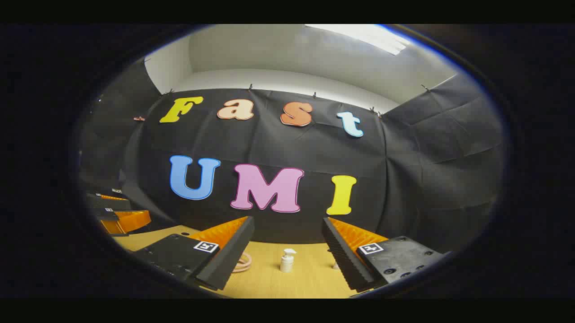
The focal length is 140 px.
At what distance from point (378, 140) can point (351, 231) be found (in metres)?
0.986

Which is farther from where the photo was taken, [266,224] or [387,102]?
[387,102]

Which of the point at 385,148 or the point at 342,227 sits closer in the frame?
the point at 342,227

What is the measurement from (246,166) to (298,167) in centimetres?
27.1

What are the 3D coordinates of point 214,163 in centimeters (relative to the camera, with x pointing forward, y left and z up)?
(67.0, 40.5, 5.5)

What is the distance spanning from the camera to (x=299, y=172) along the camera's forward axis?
71.7 centimetres

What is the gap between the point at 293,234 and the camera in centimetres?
69.7

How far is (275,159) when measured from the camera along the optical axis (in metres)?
0.711

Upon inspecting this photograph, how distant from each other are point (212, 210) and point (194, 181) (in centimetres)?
22.4

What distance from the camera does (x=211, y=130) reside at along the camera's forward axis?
688mm

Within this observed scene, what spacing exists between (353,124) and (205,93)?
1147 mm

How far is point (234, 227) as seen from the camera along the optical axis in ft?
0.372

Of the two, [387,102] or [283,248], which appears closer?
[283,248]

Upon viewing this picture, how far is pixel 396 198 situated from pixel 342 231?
3.039ft

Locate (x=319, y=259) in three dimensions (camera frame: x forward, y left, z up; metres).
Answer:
(0.553, -0.165, -0.520)

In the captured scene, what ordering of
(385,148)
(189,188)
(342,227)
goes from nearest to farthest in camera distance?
(342,227)
(189,188)
(385,148)

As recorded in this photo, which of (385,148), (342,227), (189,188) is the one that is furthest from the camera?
(385,148)

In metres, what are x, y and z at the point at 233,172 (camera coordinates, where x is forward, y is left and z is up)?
(0.681, 0.286, -0.001)

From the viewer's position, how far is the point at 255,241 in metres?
0.680

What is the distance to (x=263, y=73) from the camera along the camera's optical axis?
922 millimetres

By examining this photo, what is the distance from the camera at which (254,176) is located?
688 millimetres

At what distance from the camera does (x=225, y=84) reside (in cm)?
84.9

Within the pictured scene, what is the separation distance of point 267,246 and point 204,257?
2.429ft
